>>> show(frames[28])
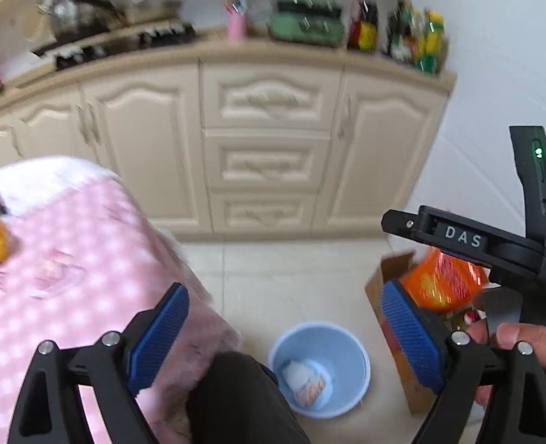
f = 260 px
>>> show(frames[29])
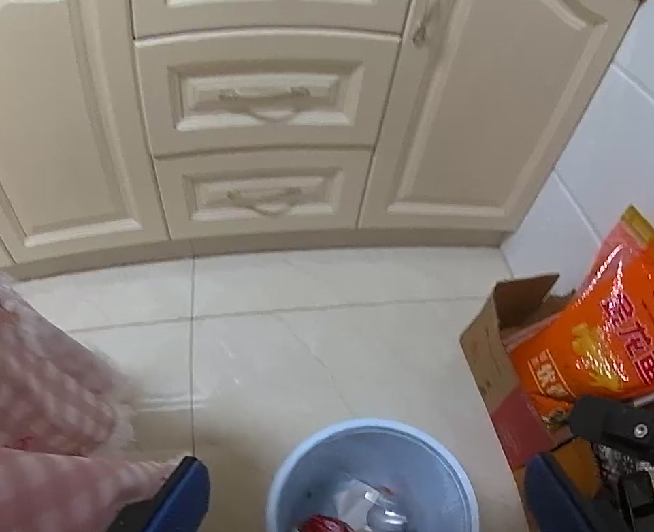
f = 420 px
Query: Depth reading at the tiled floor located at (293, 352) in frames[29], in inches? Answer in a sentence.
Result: The camera's distance to the tiled floor located at (293, 352) in frames[29] comes out to 32.6 in.
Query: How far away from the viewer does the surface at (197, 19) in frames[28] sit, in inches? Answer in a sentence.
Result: The camera sees the surface at (197, 19) in frames[28] at a depth of 35.0 in.
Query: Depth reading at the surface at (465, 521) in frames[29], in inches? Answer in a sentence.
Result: Looking through the camera, the surface at (465, 521) in frames[29] is about 16.6 in away.
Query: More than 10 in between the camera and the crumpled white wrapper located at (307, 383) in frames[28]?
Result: Yes.
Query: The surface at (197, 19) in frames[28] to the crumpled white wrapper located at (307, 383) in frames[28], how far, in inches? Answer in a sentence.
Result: The surface at (197, 19) in frames[28] and the crumpled white wrapper located at (307, 383) in frames[28] sit about 59.3 in from each other.
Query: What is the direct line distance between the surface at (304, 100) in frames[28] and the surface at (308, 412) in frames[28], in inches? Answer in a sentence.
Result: The Euclidean distance from the surface at (304, 100) in frames[28] to the surface at (308, 412) in frames[28] measures 32.2 in.
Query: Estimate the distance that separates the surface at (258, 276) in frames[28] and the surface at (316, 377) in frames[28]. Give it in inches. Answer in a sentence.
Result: The 3D distance between the surface at (258, 276) in frames[28] and the surface at (316, 377) in frames[28] comes to 18.5 in.
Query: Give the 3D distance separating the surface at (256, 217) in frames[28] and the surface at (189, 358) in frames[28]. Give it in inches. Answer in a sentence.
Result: The real-world distance between the surface at (256, 217) in frames[28] and the surface at (189, 358) in frames[28] is approximately 32.4 in.
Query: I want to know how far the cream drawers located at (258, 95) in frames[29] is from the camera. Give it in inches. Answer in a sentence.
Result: The camera depth at the cream drawers located at (258, 95) in frames[29] is 25.5 in.
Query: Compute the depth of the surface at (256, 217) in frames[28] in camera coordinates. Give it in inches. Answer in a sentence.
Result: From the lens, the surface at (256, 217) in frames[28] is about 40.4 in away.
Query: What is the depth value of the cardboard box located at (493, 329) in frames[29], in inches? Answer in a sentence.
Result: Along the camera's viewing axis, the cardboard box located at (493, 329) in frames[29] is 27.3 in out.
